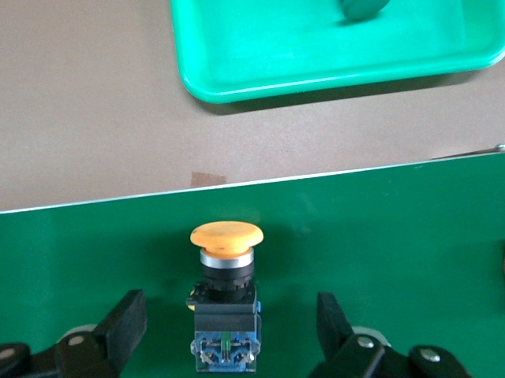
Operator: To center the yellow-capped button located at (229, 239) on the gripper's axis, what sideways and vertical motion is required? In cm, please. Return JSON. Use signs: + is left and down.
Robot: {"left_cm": 0.2, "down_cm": -3.6}
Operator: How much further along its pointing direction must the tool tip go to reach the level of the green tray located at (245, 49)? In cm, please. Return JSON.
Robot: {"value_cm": 10.8}
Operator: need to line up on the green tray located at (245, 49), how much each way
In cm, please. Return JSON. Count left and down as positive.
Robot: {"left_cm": -0.4, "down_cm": -16.6}
